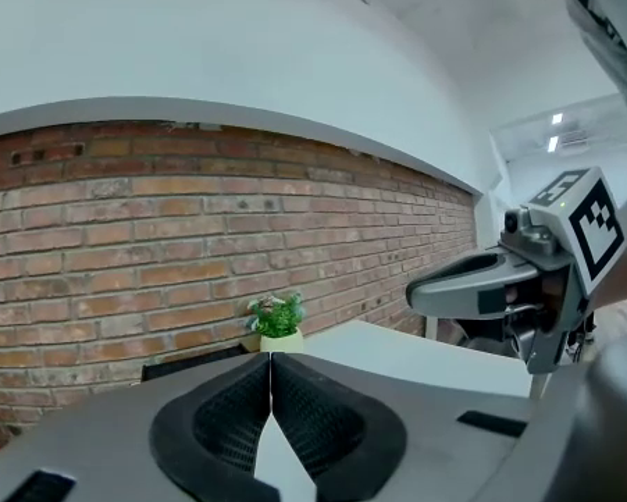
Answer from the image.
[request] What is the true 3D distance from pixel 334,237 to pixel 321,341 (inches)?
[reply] 14.7 inches
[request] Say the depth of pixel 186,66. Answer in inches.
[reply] 13.8 inches
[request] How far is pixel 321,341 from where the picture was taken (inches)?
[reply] 26.3 inches
